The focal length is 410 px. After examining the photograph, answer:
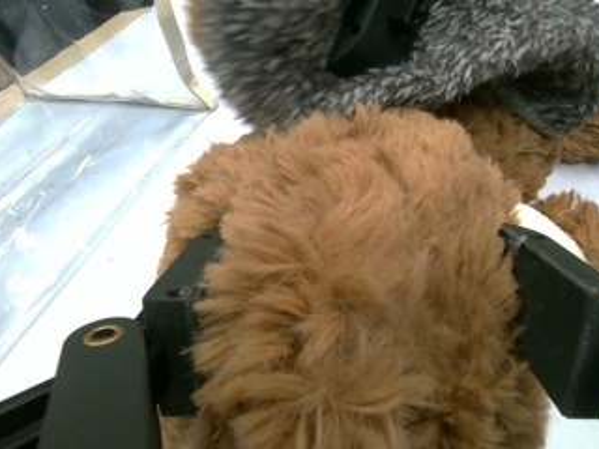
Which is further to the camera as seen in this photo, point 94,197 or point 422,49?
point 94,197

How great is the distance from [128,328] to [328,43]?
2.98 inches

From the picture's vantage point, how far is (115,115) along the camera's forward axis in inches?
14.04

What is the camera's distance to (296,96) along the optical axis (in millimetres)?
100

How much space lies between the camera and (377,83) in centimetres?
9.4

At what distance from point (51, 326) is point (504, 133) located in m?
0.24

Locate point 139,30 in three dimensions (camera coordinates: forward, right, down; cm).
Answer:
(46.7, -17.8, -21.7)

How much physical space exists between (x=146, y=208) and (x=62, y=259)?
0.06 meters

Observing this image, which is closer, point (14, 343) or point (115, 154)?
point (14, 343)

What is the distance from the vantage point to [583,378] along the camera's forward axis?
66mm

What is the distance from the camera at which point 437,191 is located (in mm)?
78

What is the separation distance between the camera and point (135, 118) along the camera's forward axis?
348 mm

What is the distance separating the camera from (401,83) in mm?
92

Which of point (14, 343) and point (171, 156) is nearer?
point (14, 343)

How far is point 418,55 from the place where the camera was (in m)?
0.11

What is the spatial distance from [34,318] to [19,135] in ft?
0.67

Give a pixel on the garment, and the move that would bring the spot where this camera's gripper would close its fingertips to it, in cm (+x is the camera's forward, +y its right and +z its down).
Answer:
(457, 64), offset (-0.6, 2.4, -5.1)

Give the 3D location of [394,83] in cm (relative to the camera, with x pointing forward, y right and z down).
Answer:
(9.3, 2.2, -3.3)
